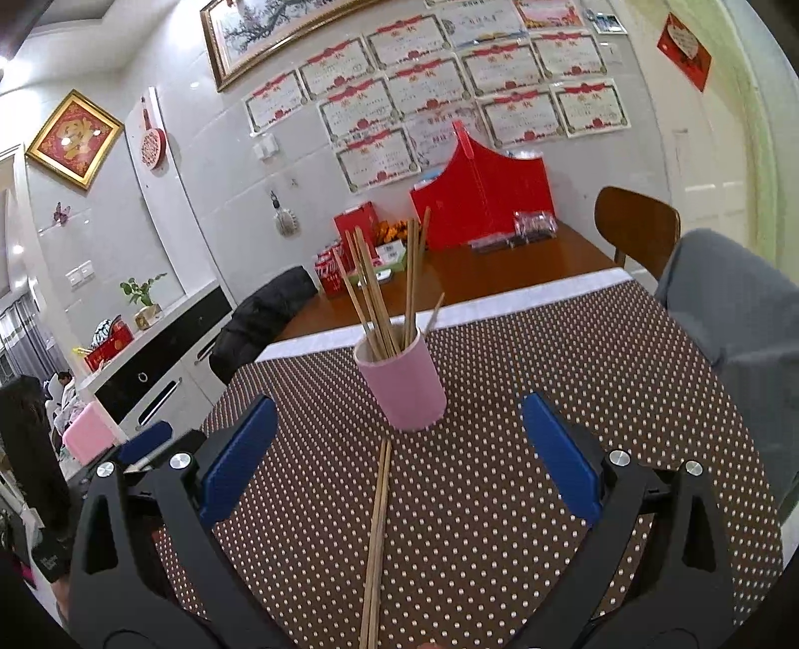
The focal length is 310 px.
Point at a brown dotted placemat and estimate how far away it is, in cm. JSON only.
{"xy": [481, 532], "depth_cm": 21.0}
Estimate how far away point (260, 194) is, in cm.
114.3
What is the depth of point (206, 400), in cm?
115.2
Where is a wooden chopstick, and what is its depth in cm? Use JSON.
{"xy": [384, 445], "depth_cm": 34.4}
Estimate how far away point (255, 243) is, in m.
1.257
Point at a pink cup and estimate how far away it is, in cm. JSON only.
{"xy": [406, 386], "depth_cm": 32.4}
